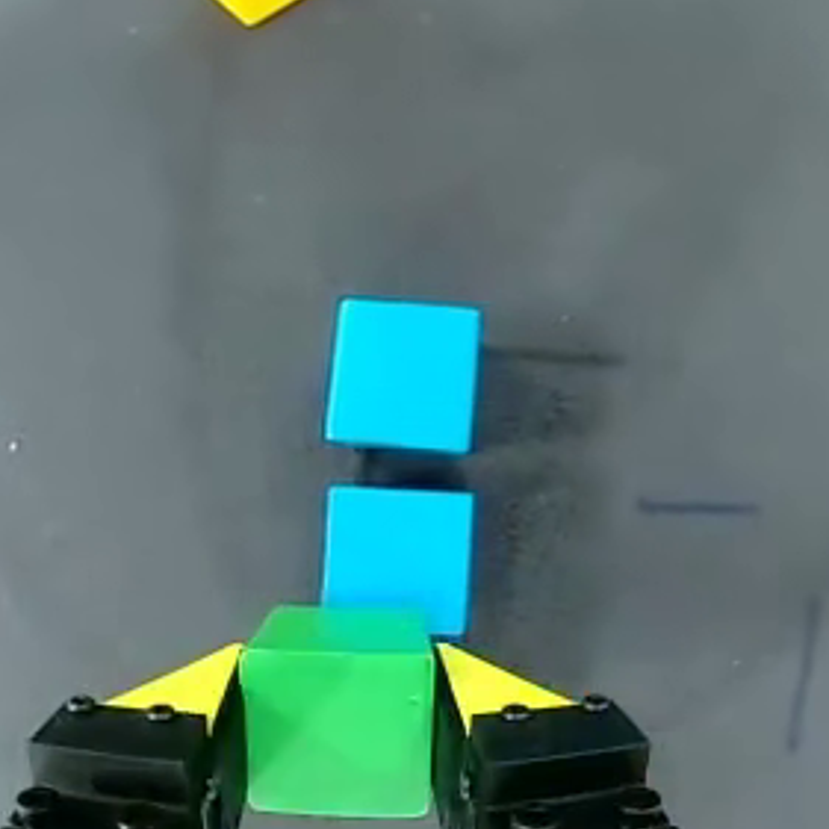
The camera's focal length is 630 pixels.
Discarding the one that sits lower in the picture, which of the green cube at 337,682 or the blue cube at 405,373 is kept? The blue cube.
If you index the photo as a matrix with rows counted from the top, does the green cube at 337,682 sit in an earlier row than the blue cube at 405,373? No.
